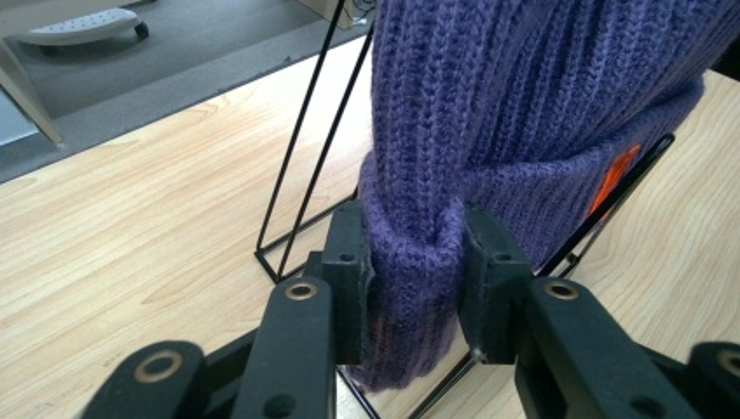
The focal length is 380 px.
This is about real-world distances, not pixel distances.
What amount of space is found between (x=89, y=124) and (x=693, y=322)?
4.974 feet

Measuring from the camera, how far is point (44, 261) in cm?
27.8

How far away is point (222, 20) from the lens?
162.4cm

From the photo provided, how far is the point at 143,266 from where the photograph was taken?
278 millimetres

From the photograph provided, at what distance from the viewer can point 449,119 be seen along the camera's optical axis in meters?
0.074

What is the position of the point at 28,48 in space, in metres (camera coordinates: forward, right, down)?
(1.443, -1.308, -0.620)

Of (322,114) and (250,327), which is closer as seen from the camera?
(250,327)

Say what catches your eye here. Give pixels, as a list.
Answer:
- orange label (616, 175)

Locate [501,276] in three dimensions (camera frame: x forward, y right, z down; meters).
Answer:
(0.069, 0.024, 0.012)

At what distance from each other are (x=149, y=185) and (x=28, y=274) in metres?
0.103

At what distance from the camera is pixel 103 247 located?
28.6cm

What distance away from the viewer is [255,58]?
1461mm

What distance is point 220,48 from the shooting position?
4.906ft

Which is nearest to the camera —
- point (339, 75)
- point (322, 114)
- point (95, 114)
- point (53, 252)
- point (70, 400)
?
point (70, 400)

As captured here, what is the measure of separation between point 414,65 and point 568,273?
0.264 m

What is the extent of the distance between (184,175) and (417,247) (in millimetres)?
307

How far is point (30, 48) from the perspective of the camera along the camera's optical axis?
4.736ft

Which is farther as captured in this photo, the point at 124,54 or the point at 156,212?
the point at 124,54
